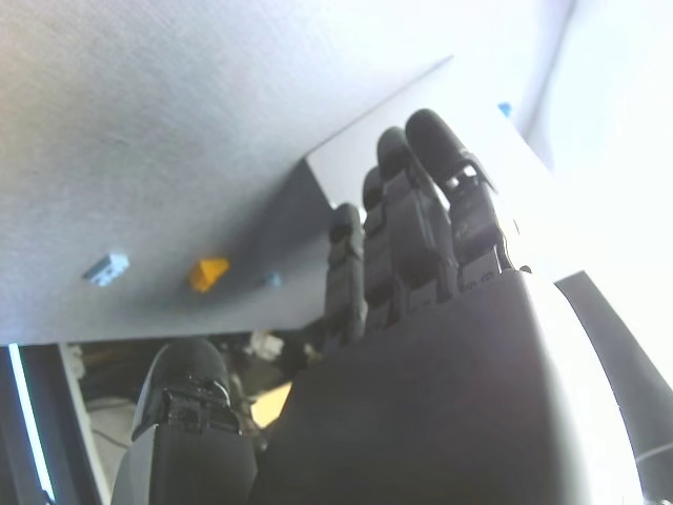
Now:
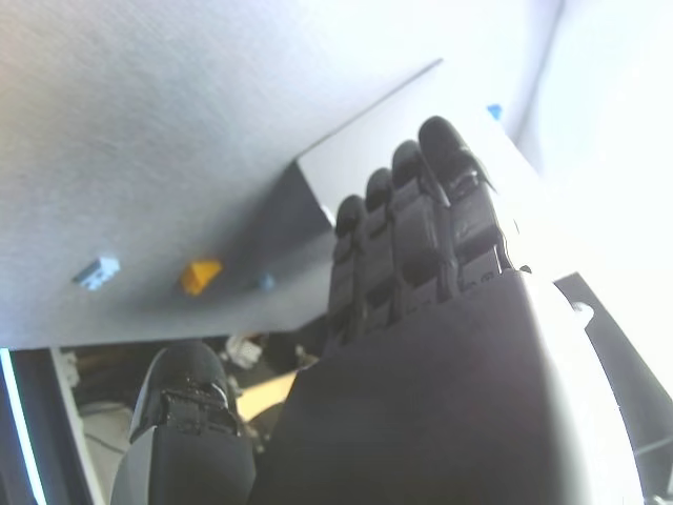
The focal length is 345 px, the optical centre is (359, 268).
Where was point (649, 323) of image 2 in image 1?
[658, 324]
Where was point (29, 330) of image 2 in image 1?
[40, 326]
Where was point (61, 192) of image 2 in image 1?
[73, 188]
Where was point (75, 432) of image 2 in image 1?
[82, 428]
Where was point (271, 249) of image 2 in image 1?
[279, 247]
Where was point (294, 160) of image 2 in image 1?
[304, 157]
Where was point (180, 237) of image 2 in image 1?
[189, 234]
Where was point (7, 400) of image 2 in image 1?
[16, 395]
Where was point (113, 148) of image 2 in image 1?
[124, 145]
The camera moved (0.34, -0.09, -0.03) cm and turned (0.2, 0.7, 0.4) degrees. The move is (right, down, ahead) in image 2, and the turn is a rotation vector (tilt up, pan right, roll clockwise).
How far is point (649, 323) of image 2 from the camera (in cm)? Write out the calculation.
Match in image 1: (658, 324)
Lens distortion: small
Corrected for the turn = (658, 324) rotated by (-0.2, -0.7, -0.4) degrees = (651, 323)
Shift in x = 651 − 649 = 2 px, too small to triangulate
Depth ≈ 47.4 cm
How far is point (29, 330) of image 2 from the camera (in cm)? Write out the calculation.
Match in image 1: (40, 326)
Lens distortion: small
Corrected for the turn = (40, 326) rotated by (-0.2, -0.7, -0.4) degrees = (32, 330)
Shift in x = 32 − 29 = 3 px, too small to triangulate
Depth ≈ 31.8 cm
